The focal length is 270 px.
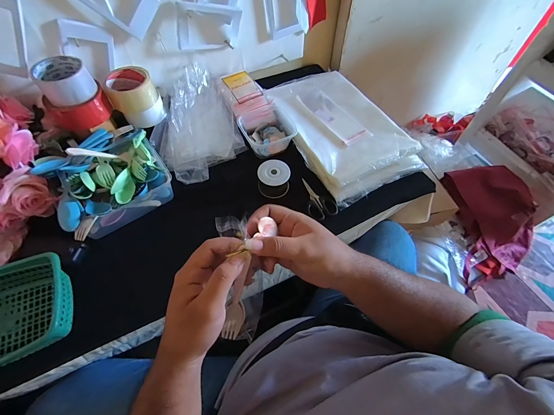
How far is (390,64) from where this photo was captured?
1.501 meters

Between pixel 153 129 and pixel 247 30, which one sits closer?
pixel 153 129

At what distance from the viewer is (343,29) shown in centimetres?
80.0

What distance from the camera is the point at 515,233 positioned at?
1086mm

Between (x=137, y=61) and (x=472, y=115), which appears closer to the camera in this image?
(x=137, y=61)

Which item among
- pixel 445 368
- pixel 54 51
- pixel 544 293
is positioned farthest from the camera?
pixel 544 293

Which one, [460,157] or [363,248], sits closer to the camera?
[363,248]

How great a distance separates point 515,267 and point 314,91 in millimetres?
1087

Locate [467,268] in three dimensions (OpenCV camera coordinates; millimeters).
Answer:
(724, 231, 1040)

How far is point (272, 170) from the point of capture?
572 mm

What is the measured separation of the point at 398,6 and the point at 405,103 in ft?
1.854

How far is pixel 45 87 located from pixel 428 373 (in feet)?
2.361

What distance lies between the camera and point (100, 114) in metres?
0.560

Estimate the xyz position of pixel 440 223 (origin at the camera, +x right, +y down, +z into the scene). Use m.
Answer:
(0.644, 0.062, 1.073)

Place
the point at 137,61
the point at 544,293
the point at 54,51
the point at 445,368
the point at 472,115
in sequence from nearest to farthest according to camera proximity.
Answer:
the point at 445,368 → the point at 54,51 → the point at 137,61 → the point at 544,293 → the point at 472,115

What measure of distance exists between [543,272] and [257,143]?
1.291 metres

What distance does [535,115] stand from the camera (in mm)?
1148

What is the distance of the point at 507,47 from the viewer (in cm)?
129.9

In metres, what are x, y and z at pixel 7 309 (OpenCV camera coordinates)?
(-0.463, 0.176, 0.468)

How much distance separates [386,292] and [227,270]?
194mm

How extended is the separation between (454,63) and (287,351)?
160.8cm

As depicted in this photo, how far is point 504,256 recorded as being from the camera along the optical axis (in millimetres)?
1100

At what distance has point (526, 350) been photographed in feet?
0.869
